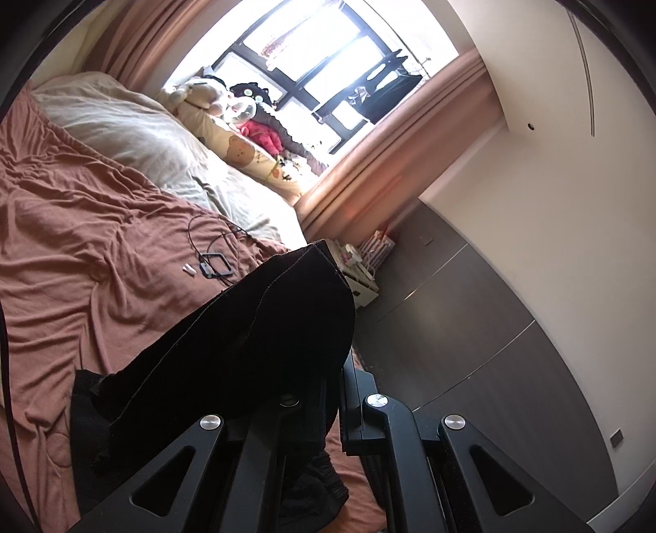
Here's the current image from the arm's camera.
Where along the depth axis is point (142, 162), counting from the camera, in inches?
23.2 in.
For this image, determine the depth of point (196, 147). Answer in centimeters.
95.0 cm.
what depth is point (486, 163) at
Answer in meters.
1.658 m.
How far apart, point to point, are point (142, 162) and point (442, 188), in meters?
2.086 m.
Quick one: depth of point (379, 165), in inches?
58.9 in.
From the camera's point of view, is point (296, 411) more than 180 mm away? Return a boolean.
False
